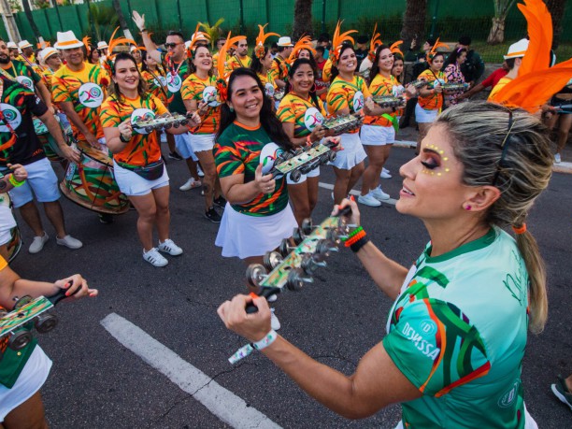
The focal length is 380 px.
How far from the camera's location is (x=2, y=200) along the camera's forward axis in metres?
3.75

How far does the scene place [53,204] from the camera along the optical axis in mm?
4814

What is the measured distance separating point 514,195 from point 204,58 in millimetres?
5430

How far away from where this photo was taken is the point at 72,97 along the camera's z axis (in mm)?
5377

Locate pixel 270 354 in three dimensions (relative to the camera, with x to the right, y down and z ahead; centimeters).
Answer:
(-6, 51, 136)

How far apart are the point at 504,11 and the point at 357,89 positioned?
9865 millimetres

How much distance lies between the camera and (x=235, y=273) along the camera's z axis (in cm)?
444

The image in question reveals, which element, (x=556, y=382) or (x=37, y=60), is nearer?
(x=556, y=382)

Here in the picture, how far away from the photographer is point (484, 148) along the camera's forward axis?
1353 millimetres

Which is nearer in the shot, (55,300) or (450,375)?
(450,375)

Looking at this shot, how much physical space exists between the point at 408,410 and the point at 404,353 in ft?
1.57

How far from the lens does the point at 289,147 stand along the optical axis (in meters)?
3.40

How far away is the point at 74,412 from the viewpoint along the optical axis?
2742 millimetres

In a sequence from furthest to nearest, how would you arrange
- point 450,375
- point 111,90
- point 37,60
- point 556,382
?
point 37,60
point 111,90
point 556,382
point 450,375

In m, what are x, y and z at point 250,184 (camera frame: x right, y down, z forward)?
(-0.26, -0.22, 2.76)

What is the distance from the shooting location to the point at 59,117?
8056 millimetres

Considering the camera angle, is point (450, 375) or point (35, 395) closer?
point (450, 375)

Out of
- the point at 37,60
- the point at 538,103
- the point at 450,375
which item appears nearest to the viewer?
the point at 450,375

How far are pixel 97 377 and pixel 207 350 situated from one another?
0.92 metres

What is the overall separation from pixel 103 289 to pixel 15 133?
2.13 meters

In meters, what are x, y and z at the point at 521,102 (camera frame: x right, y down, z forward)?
(0.99, -0.47, 1.66)

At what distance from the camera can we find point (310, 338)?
135 inches

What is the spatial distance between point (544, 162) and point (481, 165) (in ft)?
0.80
